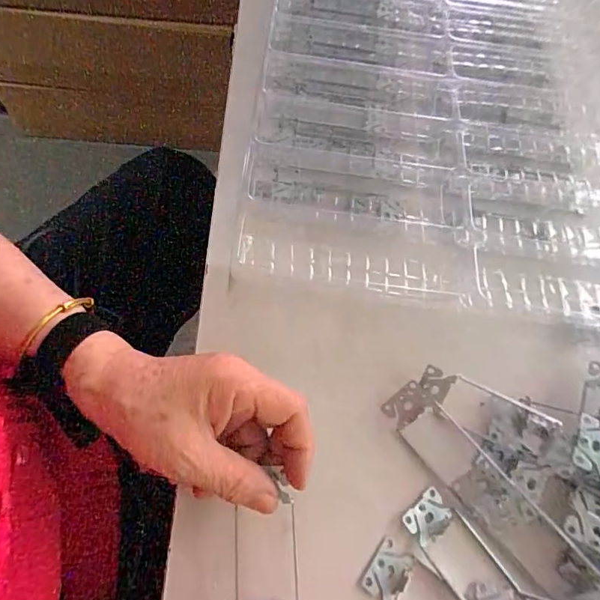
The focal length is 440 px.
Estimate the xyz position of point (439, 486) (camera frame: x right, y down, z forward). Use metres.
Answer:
(0.092, 0.123, 0.331)

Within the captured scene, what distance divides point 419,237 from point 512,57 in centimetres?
24.0

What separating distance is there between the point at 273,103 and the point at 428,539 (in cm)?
33.6

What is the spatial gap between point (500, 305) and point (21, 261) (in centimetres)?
36.3

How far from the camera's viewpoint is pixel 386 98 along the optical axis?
40.2 centimetres

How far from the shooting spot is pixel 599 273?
1.209ft

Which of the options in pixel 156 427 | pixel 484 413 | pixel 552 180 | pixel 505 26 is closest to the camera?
pixel 156 427

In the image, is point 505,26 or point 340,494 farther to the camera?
point 505,26

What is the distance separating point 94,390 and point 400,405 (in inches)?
8.24

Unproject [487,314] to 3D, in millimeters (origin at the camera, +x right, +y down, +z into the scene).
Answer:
(145, 8, 368)

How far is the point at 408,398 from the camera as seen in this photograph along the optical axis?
0.337 meters

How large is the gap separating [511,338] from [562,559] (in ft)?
0.468

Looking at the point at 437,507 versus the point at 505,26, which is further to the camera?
the point at 505,26

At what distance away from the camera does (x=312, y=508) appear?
0.315 metres

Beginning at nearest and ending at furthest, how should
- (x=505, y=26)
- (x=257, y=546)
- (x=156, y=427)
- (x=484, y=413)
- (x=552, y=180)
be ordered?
(x=156, y=427) < (x=257, y=546) < (x=484, y=413) < (x=552, y=180) < (x=505, y=26)

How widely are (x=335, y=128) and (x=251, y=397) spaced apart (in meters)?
0.241

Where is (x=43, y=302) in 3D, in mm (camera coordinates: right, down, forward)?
(-175, 1, 287)

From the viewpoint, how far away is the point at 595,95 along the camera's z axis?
407 mm

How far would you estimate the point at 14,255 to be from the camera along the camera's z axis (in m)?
0.298

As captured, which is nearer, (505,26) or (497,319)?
(497,319)

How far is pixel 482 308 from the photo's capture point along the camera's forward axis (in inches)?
14.39

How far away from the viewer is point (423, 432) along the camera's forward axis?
1.113 ft

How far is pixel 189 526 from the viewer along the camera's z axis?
0.986ft
